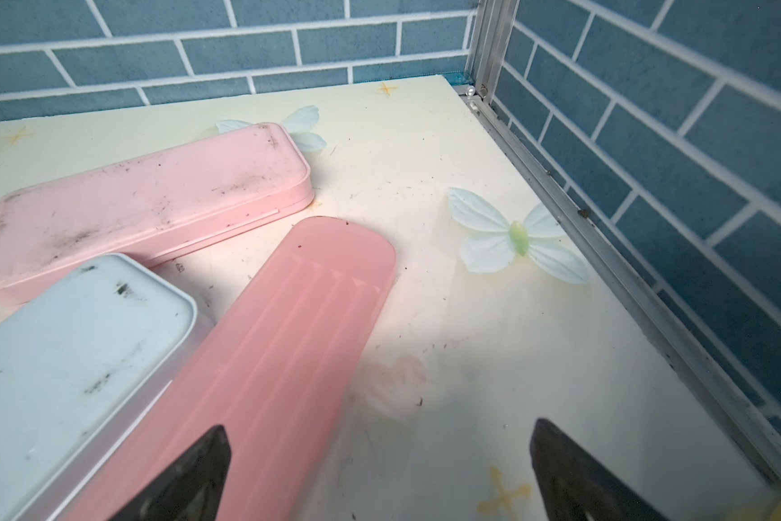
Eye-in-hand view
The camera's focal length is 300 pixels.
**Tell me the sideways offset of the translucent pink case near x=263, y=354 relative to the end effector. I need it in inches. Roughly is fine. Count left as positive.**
2

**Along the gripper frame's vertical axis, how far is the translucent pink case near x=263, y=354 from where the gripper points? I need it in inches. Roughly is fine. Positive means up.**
-1

